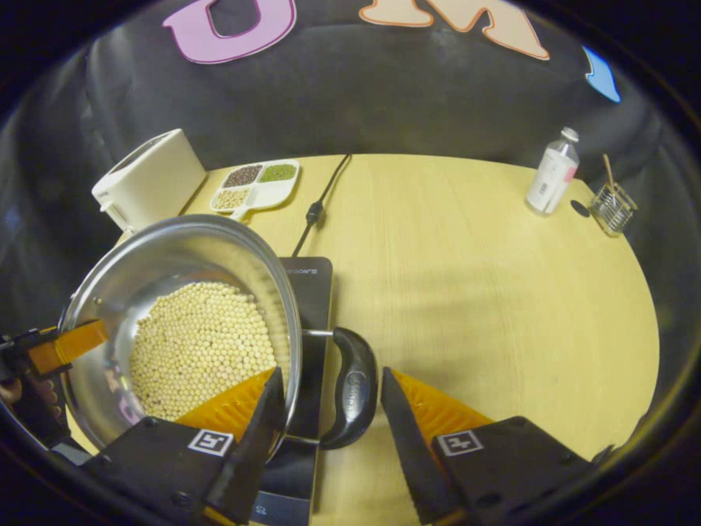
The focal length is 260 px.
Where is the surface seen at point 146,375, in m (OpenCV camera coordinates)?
(-0.201, 0.125, 0.164)

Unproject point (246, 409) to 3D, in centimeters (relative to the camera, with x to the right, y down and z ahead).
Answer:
(-4.7, 7.5, 8.9)

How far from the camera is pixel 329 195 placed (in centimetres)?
40.4

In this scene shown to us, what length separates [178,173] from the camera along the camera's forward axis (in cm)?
36.8

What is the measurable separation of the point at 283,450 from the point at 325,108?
548 mm

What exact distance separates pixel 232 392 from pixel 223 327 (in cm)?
10.9

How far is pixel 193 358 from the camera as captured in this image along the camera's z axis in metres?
0.18

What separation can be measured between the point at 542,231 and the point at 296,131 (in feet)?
1.64

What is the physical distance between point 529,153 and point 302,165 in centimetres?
52.1

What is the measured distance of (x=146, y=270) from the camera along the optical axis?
20.2 centimetres

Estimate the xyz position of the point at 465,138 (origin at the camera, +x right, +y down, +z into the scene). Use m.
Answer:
(0.245, -0.297, 0.429)

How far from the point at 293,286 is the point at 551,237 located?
41.7cm

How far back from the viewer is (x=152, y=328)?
193mm

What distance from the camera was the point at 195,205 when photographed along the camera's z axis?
40.9 centimetres

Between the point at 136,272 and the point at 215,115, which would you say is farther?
the point at 215,115

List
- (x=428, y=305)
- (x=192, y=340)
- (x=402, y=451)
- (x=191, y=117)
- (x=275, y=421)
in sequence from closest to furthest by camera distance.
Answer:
(x=402, y=451), (x=275, y=421), (x=192, y=340), (x=428, y=305), (x=191, y=117)

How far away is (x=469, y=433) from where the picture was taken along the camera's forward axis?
6.4 cm

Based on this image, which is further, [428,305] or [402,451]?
[428,305]

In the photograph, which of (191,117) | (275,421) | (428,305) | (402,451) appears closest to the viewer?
(402,451)

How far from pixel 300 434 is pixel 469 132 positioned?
0.60m

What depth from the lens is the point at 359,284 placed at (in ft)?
0.99

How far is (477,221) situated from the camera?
35.4 cm
